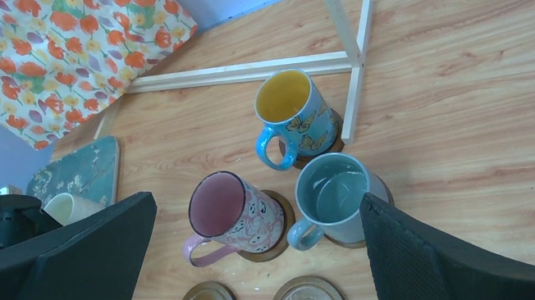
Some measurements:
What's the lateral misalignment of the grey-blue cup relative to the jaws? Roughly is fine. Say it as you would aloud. ten centimetres to the right
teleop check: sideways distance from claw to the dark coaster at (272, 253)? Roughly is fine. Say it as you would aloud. one centimetre to the right
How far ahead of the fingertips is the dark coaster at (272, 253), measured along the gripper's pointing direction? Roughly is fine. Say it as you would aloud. fourteen centimetres
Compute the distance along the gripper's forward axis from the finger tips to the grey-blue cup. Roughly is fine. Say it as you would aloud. twenty-one centimetres
